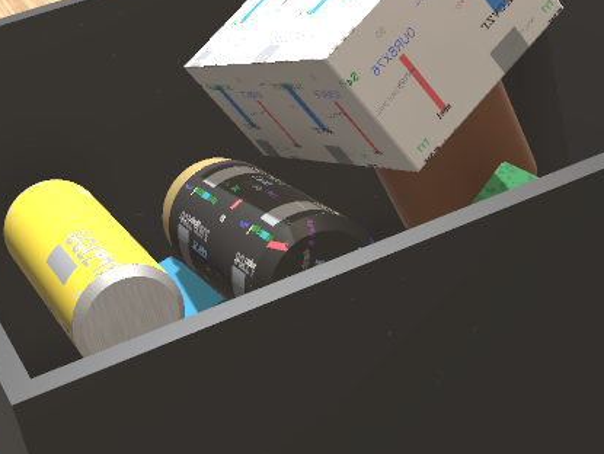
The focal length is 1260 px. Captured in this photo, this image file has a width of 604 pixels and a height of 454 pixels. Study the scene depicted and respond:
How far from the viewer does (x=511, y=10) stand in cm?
52.3

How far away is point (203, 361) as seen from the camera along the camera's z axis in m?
0.41

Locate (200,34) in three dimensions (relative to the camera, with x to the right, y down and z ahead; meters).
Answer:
(-0.056, -0.105, 0.692)

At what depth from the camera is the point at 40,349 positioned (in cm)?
73.6

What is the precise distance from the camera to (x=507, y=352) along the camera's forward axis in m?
0.48

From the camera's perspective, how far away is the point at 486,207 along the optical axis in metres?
0.45

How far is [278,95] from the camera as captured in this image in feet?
1.85

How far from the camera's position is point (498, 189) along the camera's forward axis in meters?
0.61

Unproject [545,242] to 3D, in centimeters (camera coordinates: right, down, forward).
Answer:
(9.0, 0.6, 46.4)

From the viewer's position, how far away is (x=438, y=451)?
49.1 cm

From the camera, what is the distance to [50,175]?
689mm

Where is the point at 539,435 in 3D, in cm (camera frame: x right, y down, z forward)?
(9.8, 8.6, 51.6)
